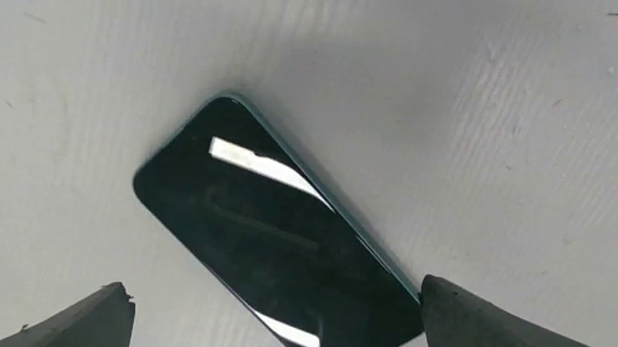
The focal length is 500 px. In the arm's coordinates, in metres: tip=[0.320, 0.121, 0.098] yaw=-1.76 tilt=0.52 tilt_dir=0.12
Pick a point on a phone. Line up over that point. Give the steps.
Phone: pixel (225, 185)
Spot straight below the gripper: (307, 205)
Offset right in the image ≈ -0.037 m
Offset up in the image ≈ 0.007 m
Image right, in the arm's axes = (cos(yaw), sin(yaw)) = (cos(-1.76), sin(-1.76)) = (-0.188, -0.982)
Image up, in the arm's axes = (-sin(yaw), cos(yaw)) = (0.982, -0.188)
Move = offset right × image right + offset up × image up = -0.037 × (-0.188, -0.982) + 0.007 × (0.982, -0.188) = (0.014, 0.035) m
New position = tip + move = (0.320, 0.121) + (0.014, 0.035) = (0.334, 0.156) m
Length of the move = √(0.014² + 0.035²) = 0.038 m
Lined up before the move (within 0.02 m)? 0.038 ≥ 0.02, so no
